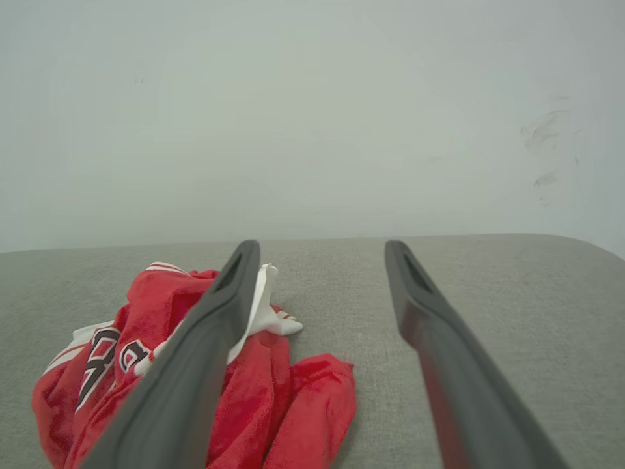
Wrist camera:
Query: Can you tell me whether the garment at pixel <250, 400> or the spot at pixel <393, 66> is closer to the camera? Tell me briefly.
Result: The closer one is the garment at pixel <250, 400>.
Query: Between the spot at pixel <571, 423> and the spot at pixel <202, 47>, which is nearer the lens? Tell me briefly.
Result: The spot at pixel <571, 423>.
Query: I want the depth gap: how far behind the spot at pixel <226, 339> is the spot at pixel <579, 413>? Tell me briefly.
Result: The spot at pixel <579, 413> is farther by 4.9 inches.
Query: Camera-to-spot at pixel <338, 450> range? Tell me briefly.
Result: 7.9 inches or so.
Query: Say the depth of the spot at pixel <79, 419>. Tell me briefly.
Result: Close to 7.5 inches.
